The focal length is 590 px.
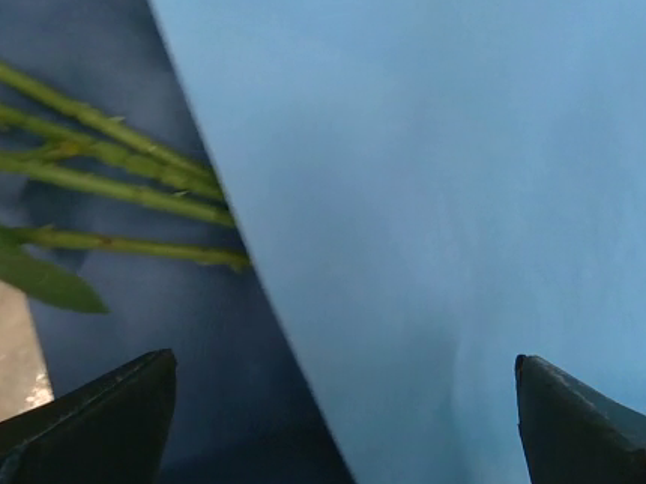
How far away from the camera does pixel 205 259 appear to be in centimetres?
19.1

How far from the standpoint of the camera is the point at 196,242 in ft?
0.630

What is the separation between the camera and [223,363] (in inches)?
7.84

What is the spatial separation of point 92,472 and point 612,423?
9.0 centimetres

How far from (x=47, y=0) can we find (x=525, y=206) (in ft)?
0.540

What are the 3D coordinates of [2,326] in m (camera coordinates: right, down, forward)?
(-0.101, 0.027, 0.192)

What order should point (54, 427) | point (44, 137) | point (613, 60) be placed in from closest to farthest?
point (54, 427)
point (44, 137)
point (613, 60)

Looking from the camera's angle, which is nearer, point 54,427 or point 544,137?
point 54,427

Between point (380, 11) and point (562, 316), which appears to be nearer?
point (380, 11)

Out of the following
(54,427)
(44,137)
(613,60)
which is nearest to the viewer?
(54,427)

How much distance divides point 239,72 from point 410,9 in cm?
5.9

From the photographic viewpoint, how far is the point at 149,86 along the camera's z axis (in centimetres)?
18.8

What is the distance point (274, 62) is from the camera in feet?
0.619

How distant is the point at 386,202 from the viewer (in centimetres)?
19.5

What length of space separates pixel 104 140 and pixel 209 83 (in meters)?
0.037

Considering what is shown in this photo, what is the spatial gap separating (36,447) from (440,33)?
16.6cm

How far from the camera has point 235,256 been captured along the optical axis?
0.193 m

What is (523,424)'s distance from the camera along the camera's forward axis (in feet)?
0.440

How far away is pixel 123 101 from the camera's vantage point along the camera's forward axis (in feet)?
0.615

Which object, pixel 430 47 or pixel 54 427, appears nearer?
pixel 54 427

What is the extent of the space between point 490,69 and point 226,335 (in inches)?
4.98

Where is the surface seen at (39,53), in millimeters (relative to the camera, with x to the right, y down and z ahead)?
(-83, -56, 183)

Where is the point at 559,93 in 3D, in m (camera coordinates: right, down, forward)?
(0.083, -0.052, 0.201)
